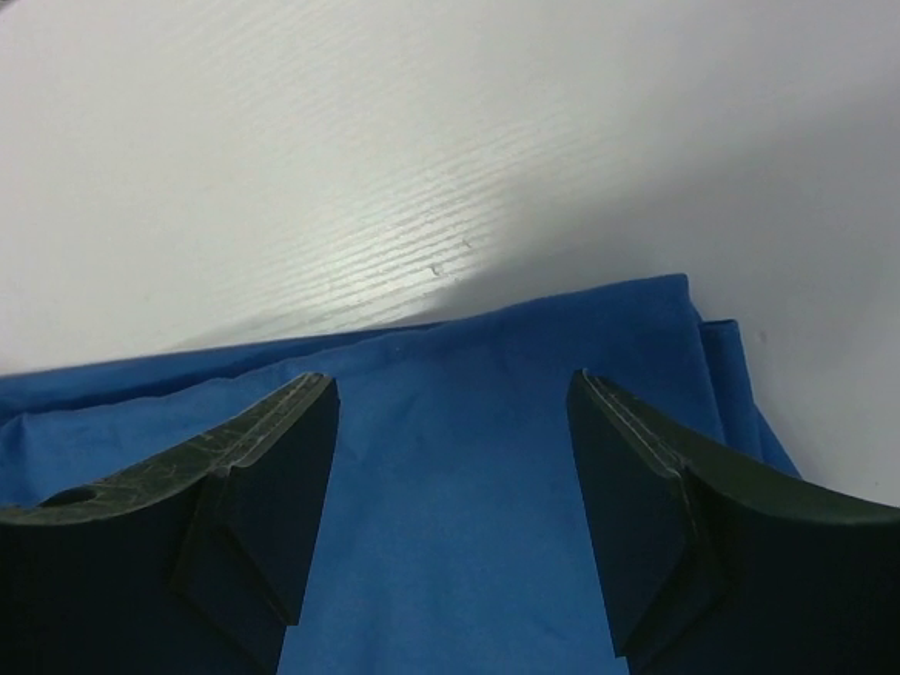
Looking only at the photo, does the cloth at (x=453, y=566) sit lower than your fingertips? Yes.
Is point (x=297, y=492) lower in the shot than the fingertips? Yes.
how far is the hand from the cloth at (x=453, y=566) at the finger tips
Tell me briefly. I estimate 3.3 inches.
